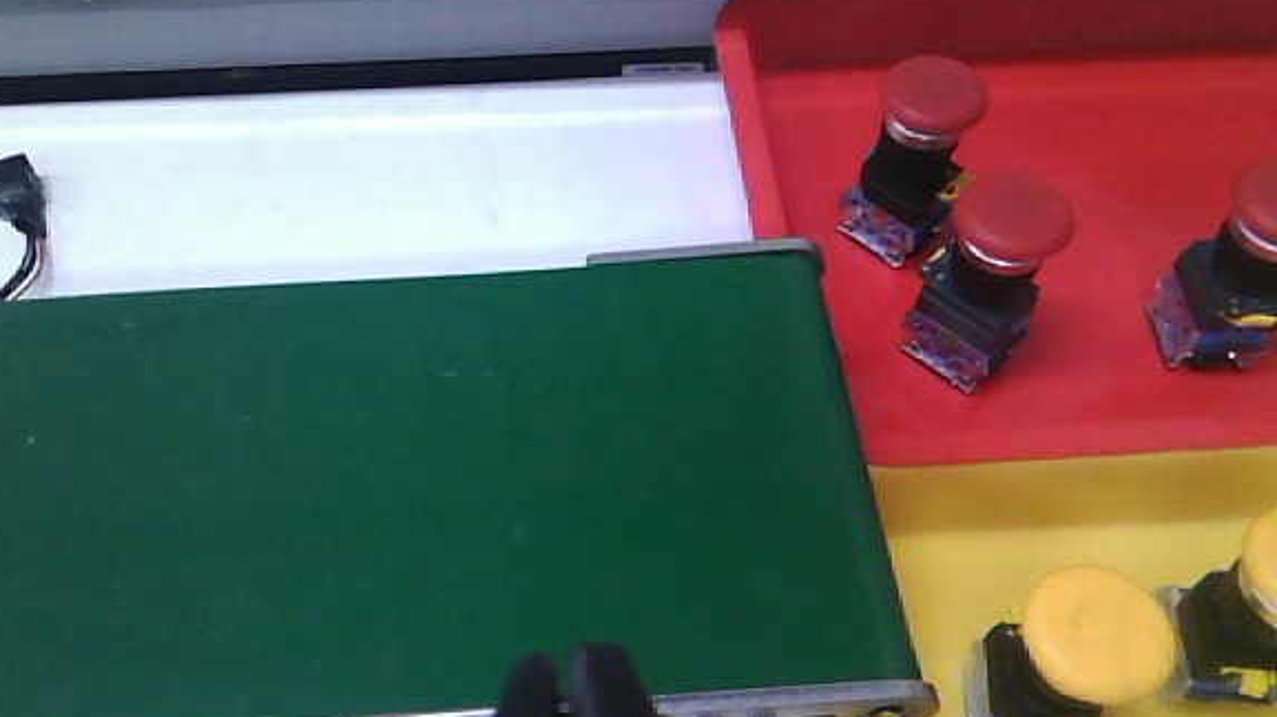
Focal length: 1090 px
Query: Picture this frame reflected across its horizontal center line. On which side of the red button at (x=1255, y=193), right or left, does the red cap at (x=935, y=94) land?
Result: Left
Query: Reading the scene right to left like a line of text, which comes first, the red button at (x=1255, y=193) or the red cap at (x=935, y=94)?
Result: The red button
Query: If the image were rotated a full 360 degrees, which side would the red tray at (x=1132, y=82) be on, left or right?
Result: Right
